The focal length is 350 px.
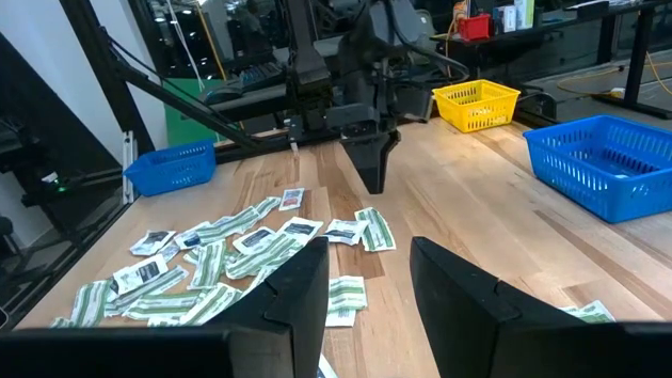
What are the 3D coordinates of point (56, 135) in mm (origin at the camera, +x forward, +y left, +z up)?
(2497, 2006, 386)

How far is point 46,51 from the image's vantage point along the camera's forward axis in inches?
101.79

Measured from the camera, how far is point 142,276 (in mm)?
408

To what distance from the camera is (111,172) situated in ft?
2.440

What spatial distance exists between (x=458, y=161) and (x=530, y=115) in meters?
0.193

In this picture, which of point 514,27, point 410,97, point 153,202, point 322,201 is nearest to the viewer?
point 410,97

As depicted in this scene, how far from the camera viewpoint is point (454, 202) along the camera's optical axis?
0.421m

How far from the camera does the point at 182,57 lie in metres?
3.483

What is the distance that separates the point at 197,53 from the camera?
11.427 feet

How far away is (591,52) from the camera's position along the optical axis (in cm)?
360.7

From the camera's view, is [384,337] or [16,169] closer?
[384,337]

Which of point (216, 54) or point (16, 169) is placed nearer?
point (16, 169)

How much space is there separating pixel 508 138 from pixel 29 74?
3.145 m

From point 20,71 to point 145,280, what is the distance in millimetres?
2909

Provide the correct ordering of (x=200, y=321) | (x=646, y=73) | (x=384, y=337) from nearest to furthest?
(x=384, y=337), (x=200, y=321), (x=646, y=73)

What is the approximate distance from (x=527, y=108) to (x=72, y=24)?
804mm

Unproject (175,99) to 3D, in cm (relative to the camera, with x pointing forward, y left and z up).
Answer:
(67.7, 31.1, 17.3)

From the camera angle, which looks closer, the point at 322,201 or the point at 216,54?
the point at 322,201

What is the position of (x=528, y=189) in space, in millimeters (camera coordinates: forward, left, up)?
(415, -233, -1)

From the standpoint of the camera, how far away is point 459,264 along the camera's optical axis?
8.3 cm

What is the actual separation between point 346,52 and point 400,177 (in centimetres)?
19.5

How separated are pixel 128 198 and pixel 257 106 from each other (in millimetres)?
504

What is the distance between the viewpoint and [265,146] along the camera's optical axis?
0.740 m
